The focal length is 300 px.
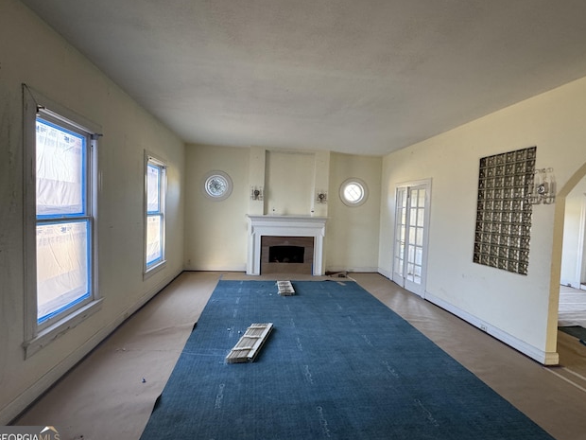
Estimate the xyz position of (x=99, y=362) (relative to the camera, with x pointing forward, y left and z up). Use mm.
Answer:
(2632, 1705, -1259)

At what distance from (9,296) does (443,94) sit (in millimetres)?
3941

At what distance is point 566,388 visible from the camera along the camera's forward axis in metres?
2.47

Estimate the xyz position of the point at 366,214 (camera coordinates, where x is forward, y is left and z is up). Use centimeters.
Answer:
(688, -170, 13)

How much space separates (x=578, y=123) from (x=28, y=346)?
15.4 ft

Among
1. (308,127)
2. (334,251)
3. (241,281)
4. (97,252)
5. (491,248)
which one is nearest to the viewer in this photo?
(97,252)

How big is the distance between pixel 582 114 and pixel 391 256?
13.2 feet

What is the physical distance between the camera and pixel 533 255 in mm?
3014

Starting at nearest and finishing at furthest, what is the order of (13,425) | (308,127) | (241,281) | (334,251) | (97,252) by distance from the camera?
(13,425), (97,252), (308,127), (241,281), (334,251)

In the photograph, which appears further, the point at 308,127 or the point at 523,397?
the point at 308,127

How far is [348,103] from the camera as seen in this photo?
11.3ft

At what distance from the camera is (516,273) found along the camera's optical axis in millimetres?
3206

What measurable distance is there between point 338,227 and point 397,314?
2.99 meters

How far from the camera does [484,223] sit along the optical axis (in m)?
3.74

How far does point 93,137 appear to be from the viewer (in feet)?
9.18

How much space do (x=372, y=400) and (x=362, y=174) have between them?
17.4 feet

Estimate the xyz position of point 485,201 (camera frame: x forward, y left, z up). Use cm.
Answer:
(373, -243, 24)

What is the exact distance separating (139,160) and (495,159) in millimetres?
4443

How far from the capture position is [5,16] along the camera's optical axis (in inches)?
70.1

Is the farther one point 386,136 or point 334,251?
point 334,251

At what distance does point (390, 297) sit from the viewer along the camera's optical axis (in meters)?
4.93

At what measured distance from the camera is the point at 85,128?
103 inches

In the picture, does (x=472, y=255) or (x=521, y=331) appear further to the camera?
(x=472, y=255)
